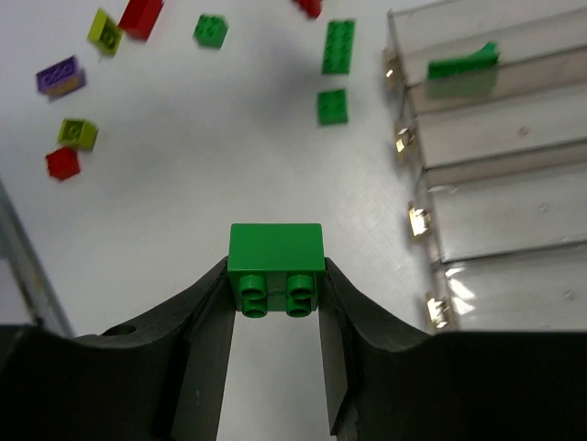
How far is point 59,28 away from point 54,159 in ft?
0.727

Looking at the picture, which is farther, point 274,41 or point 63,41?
point 63,41

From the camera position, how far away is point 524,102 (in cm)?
35.4

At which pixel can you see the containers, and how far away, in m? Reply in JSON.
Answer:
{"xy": [495, 147], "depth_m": 0.351}

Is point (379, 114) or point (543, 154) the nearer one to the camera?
point (543, 154)

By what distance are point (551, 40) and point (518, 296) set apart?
26.0 cm

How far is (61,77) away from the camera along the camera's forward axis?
1.560 ft

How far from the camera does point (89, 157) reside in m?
0.462

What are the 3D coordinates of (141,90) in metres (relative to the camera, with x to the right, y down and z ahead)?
(-0.198, -0.176, 0.464)

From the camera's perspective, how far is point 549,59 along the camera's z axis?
0.303 meters

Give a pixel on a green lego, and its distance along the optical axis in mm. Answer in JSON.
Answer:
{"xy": [276, 263], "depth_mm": 121}

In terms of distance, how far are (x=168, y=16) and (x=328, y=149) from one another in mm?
300

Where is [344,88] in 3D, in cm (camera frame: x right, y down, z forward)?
(5.4, -14.5, 38.0)

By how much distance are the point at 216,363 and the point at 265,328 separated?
0.879ft

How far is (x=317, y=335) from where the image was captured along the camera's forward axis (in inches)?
13.89

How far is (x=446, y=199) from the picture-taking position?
0.352m

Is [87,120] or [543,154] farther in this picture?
[87,120]

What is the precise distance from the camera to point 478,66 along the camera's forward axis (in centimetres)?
34.4

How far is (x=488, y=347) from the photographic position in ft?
0.108
